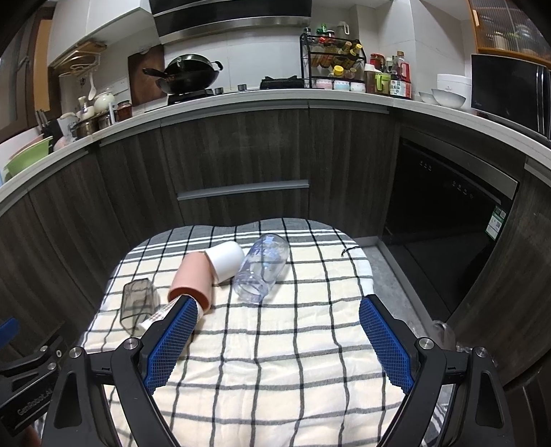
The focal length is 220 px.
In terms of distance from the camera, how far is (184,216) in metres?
0.981

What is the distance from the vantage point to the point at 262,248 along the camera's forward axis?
38.1cm

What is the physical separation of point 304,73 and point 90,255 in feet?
4.856

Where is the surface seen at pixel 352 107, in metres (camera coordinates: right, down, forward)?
(0.305, -0.469, 0.765)

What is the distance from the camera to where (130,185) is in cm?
86.6

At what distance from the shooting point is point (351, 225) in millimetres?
1081

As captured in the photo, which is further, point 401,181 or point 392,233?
point 392,233

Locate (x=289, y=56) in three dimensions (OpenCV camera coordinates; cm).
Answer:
(7.6, -102.2, 107.5)

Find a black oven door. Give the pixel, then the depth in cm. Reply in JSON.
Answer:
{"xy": [451, 213], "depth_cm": 55.6}

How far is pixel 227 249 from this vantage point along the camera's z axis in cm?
39.8

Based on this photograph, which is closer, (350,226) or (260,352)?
(260,352)

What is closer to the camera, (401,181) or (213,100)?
(213,100)

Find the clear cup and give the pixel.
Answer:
[261,272]

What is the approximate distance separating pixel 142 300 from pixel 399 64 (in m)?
1.219

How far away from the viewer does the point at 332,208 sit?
102.3 centimetres

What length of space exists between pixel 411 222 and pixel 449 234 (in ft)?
0.776

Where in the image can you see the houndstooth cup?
(155, 315)

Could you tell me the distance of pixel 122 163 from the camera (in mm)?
804

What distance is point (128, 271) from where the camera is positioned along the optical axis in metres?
0.440

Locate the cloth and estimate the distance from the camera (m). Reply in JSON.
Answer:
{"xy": [274, 349], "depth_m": 0.287}

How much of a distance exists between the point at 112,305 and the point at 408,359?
502 millimetres
